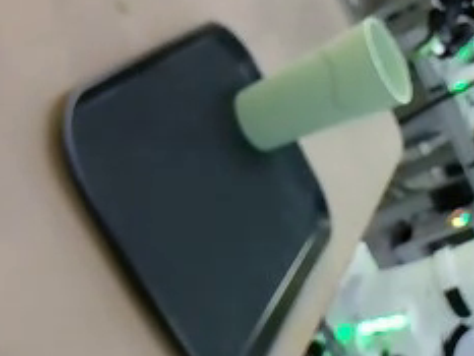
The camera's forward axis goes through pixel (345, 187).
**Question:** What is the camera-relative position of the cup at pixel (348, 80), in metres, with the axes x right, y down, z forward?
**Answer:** 0.004, -0.101, 0.681

